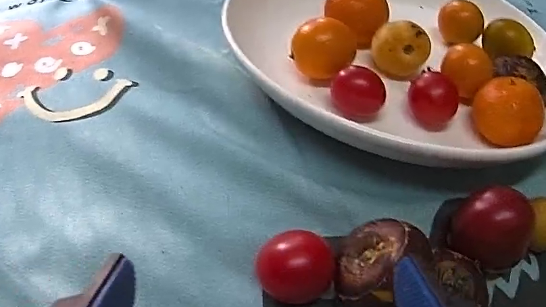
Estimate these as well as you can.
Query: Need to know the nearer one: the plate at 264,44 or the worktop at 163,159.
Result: the worktop
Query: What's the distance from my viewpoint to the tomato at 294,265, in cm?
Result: 15.0 cm
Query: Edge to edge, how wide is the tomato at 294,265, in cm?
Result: 3.1 cm
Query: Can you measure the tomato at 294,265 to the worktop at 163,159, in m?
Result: 0.097 m
